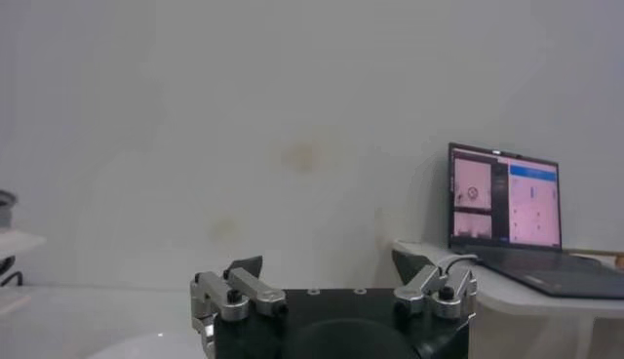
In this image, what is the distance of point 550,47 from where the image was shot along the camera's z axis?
815 millimetres

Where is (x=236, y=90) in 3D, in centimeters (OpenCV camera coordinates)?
(-16.2, -19.8, 66.8)

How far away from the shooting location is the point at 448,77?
76.3cm

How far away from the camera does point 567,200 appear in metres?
0.859

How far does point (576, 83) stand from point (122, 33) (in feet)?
3.580

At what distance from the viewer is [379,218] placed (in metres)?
0.753

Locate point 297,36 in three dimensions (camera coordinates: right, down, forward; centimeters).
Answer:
(-3.5, -31.7, 68.4)

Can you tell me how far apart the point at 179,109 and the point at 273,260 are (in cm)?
37.3

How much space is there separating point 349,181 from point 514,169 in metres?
0.415

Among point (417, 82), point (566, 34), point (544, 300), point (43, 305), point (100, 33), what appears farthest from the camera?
point (566, 34)

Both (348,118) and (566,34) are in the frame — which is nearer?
(348,118)

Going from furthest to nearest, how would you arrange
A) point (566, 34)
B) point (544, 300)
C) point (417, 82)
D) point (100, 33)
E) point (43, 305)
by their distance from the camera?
point (566, 34)
point (417, 82)
point (100, 33)
point (43, 305)
point (544, 300)

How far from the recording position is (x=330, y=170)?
720mm

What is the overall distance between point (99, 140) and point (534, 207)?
98.9 cm

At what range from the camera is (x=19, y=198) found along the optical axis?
61.0 centimetres

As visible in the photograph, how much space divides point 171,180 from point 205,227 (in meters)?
0.119

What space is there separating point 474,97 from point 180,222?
2.427 feet

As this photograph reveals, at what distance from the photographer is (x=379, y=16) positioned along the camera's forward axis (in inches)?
28.23

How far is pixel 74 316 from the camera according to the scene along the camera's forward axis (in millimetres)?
525

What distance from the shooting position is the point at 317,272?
73.2cm

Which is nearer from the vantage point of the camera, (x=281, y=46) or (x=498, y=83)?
(x=281, y=46)

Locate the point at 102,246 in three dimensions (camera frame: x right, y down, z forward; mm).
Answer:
(-425, 122, 639)

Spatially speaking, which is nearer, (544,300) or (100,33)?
(544,300)
